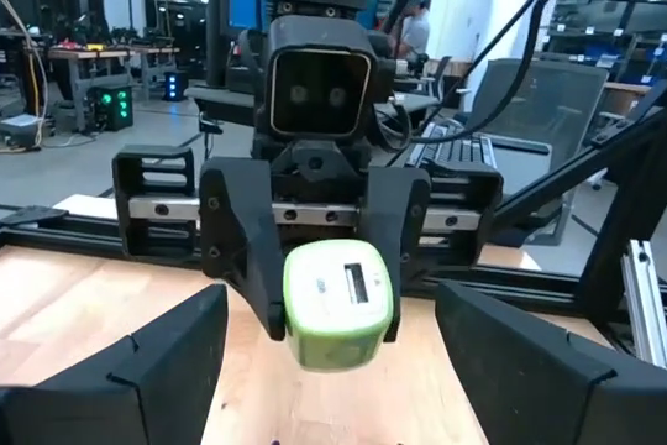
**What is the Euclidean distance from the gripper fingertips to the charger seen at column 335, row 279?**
It measures 0.5 cm.

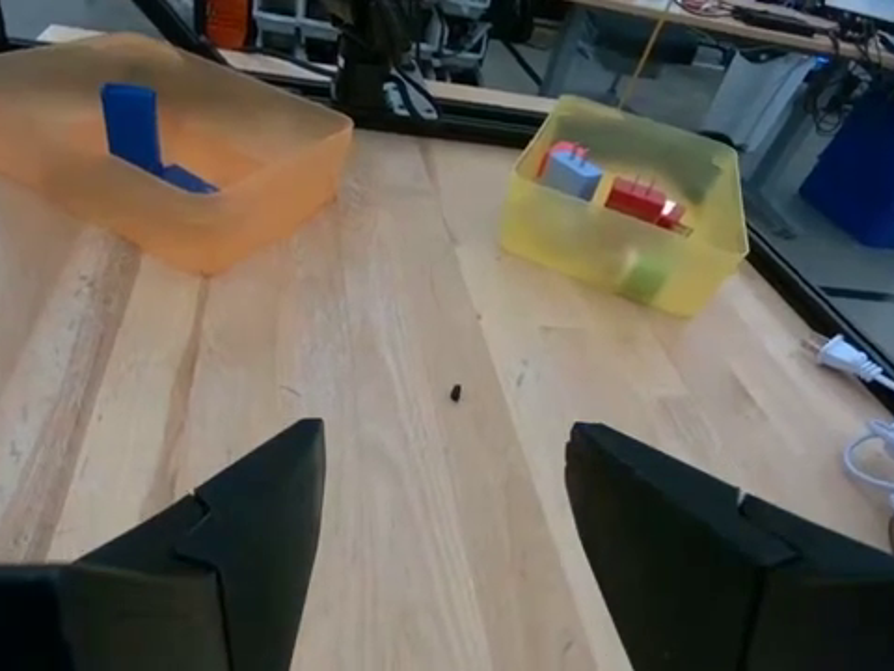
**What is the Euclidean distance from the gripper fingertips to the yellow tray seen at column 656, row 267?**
It measures 41.1 cm.

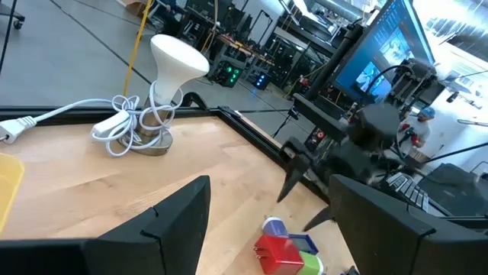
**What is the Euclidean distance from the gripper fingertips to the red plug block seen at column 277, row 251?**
It measures 25.7 cm.

